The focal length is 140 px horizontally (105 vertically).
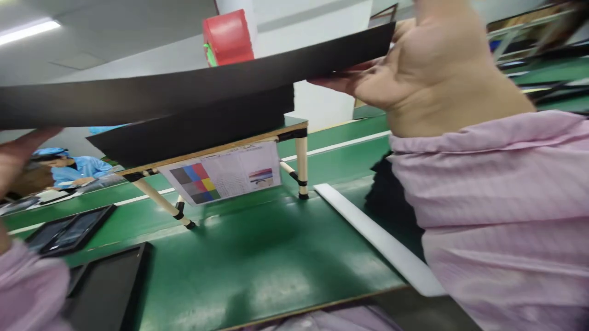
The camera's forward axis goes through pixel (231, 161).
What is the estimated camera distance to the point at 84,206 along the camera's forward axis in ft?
5.26

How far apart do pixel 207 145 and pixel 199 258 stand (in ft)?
1.72

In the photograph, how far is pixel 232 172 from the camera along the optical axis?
404 millimetres

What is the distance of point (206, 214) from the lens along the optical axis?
2.295 ft

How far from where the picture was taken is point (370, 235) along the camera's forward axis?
0.38 m

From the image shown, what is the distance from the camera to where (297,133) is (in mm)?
354

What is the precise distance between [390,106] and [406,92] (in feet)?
0.06

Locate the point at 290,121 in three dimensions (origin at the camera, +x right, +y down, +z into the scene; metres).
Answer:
(0.156, -0.142, 0.381)

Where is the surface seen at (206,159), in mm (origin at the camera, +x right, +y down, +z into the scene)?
(-64, -7, 367)

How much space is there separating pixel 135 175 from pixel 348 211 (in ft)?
2.12

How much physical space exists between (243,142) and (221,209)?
0.45 metres

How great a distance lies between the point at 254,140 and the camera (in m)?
0.35

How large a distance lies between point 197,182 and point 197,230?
0.34m

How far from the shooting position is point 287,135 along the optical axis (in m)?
0.36

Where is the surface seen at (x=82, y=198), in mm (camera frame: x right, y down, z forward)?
(-1563, 504, 1497)

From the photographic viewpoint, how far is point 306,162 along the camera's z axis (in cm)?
42.9

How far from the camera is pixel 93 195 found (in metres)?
1.49

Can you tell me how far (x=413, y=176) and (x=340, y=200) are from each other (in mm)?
420
